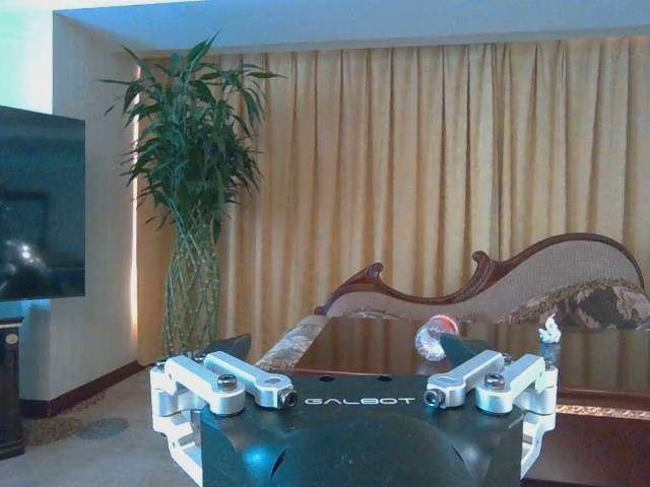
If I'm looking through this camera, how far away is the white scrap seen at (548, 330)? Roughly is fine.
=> About 82 centimetres.
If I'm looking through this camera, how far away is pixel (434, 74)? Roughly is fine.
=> About 268 centimetres.
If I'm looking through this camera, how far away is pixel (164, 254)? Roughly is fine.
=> About 290 centimetres.
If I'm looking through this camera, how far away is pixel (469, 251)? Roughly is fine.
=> About 262 centimetres.
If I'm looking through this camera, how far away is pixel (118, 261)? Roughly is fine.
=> About 277 centimetres.
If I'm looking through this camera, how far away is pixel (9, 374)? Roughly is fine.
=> About 181 centimetres.
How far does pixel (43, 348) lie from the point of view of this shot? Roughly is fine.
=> About 222 centimetres.
